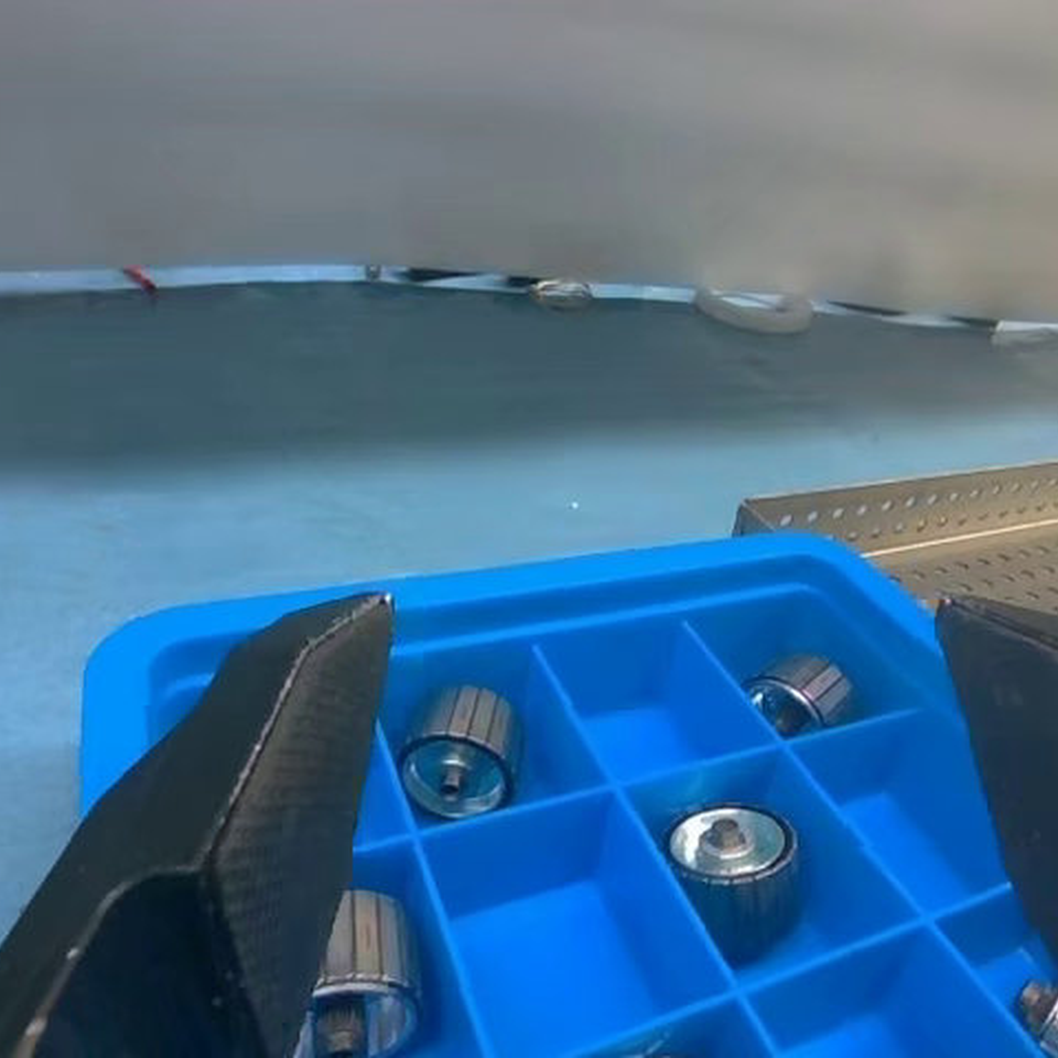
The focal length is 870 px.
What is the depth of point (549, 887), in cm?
22.0
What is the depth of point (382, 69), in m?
0.518
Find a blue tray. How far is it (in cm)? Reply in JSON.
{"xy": [567, 946], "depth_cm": 21.0}
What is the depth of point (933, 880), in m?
0.241
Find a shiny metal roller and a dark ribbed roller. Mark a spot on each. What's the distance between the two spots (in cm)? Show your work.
Shiny metal roller: pixel (459, 759), depth ~ 22.9 cm
Dark ribbed roller: pixel (732, 854), depth ~ 21.7 cm
Gap in the image plane ~ 7.4 cm
Depth gap = 22.9 - 21.7 = 1.2 cm
Straight-line distance = sqrt(gap in the image plane**2 + depth gap**2) = sqrt(7.4**2 + 1.2**2) = 7.5 cm
